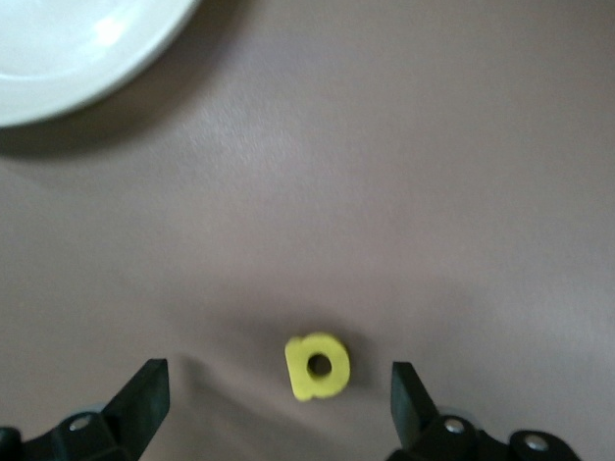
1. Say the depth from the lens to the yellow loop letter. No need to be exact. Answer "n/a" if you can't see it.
159 mm
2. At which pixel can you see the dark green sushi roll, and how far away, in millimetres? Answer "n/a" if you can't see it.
n/a
